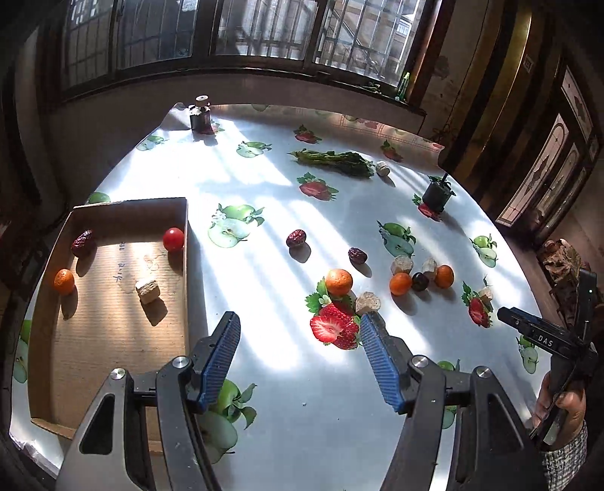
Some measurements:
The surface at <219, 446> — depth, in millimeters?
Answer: 145
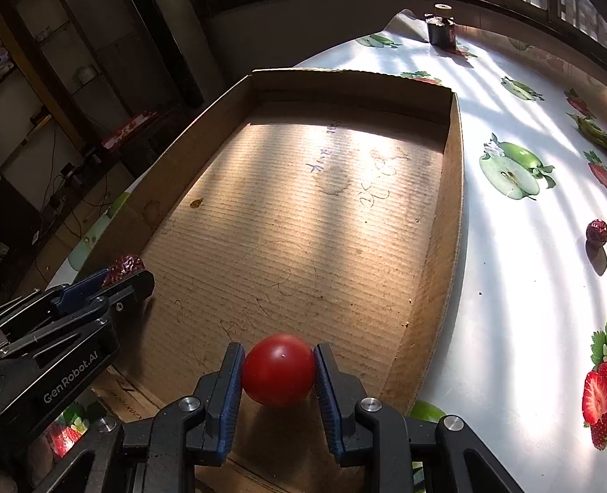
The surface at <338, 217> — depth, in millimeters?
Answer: 176
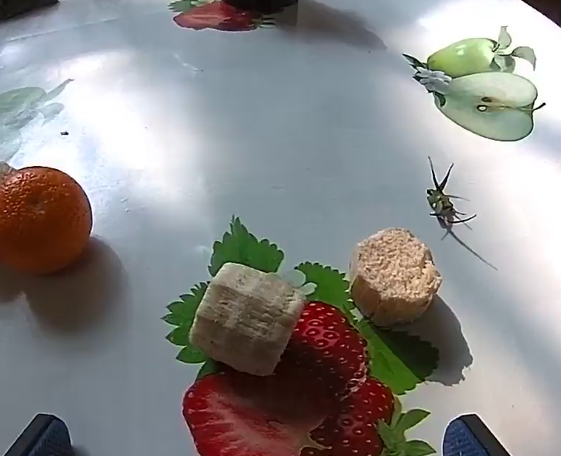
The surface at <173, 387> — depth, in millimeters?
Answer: 113
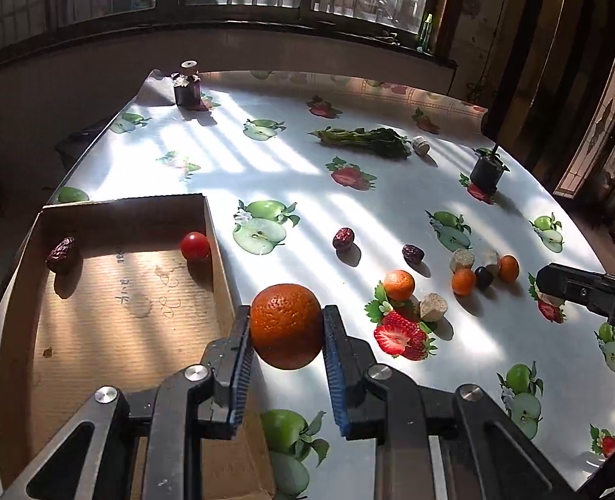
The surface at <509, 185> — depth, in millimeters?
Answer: 550
